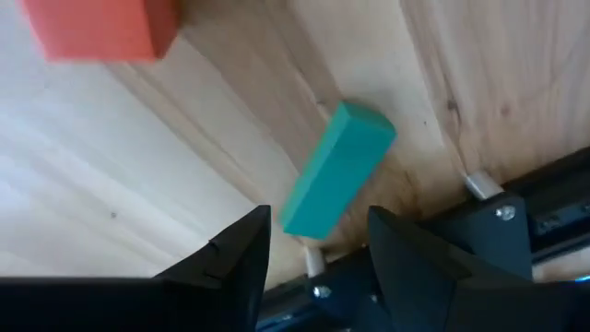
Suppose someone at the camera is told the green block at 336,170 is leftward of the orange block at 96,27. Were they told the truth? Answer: No
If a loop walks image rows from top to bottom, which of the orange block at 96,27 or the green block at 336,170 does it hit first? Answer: The orange block
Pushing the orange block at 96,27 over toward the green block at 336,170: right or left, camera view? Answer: Right
